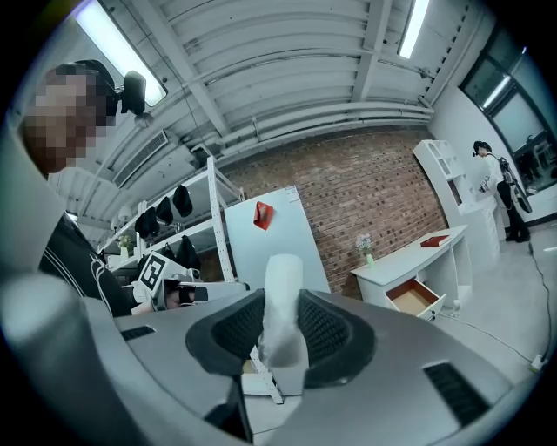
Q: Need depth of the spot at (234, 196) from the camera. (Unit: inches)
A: 55.8 in
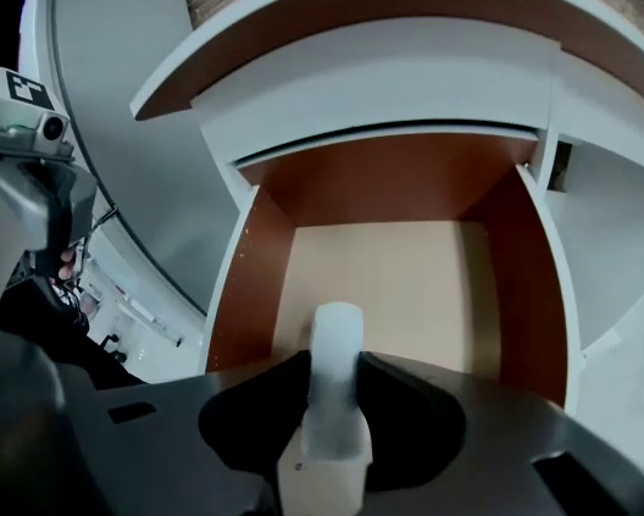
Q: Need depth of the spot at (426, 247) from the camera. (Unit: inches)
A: 8.3 in
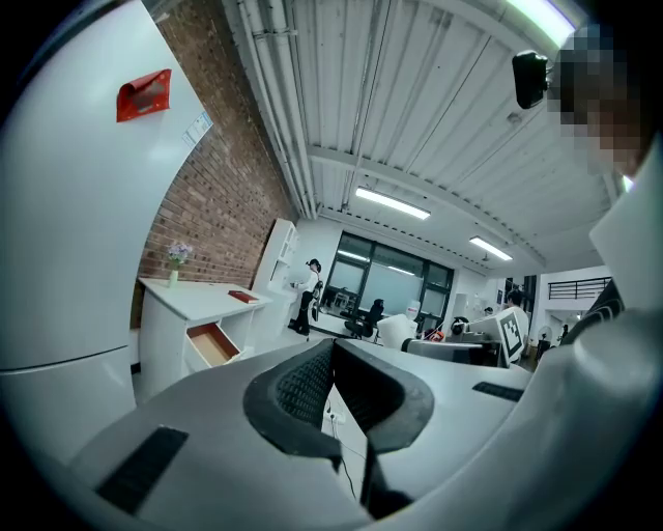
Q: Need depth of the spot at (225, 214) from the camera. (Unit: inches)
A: 56.5 in
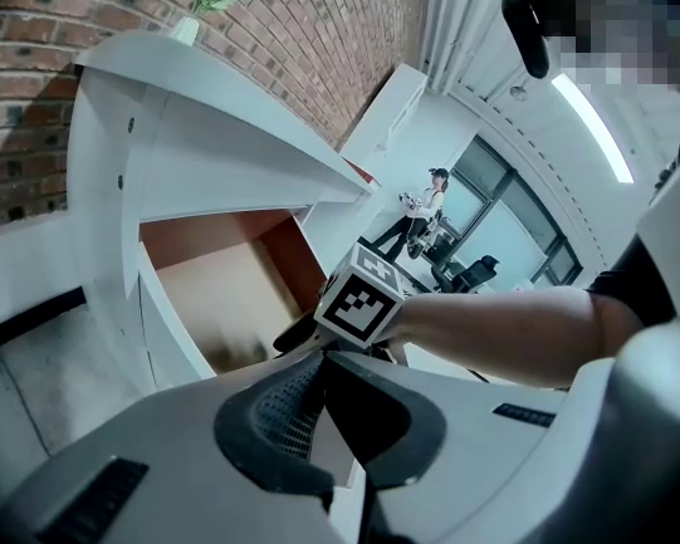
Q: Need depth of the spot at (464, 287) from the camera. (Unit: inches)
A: 99.3 in
